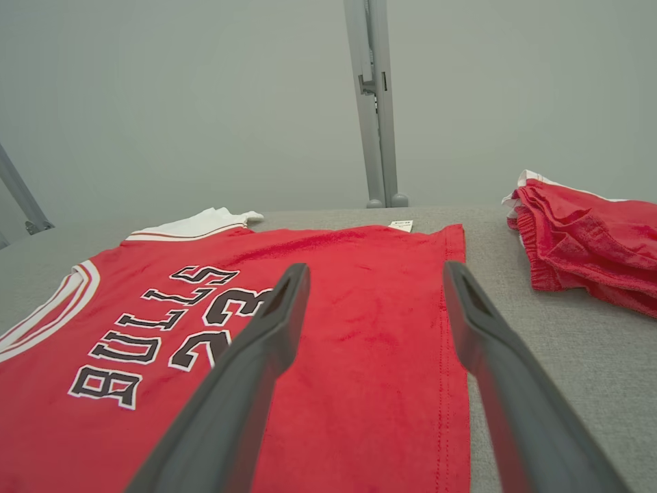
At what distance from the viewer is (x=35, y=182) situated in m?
0.959

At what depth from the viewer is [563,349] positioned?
0.207 m

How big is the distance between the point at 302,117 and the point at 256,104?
100 mm

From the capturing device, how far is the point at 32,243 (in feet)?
1.784

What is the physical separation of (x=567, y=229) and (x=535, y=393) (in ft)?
0.674

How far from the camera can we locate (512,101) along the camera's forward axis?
0.604m

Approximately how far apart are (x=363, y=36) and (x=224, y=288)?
530 millimetres

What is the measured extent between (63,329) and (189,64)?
586 mm

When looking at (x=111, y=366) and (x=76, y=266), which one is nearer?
(x=111, y=366)

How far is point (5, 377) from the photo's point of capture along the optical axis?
278mm

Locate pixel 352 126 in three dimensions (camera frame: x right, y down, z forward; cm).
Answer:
(5.0, -24.7, 68.8)

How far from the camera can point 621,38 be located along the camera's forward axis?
510 mm

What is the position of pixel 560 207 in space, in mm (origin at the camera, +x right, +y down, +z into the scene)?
(189, -32, 255)

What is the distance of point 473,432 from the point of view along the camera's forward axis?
0.178 meters

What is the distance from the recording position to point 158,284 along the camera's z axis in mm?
348

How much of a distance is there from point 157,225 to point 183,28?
16.76 inches

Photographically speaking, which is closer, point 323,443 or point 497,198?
point 323,443

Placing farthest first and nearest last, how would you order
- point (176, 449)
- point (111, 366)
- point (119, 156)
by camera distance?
point (119, 156) → point (111, 366) → point (176, 449)

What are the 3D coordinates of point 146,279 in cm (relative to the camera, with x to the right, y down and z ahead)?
(-18.3, 3.4, 35.7)

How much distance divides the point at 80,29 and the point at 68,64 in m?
0.088

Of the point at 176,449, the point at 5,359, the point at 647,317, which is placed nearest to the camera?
the point at 176,449

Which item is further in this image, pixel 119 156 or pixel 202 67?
pixel 119 156

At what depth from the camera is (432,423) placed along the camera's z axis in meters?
0.182
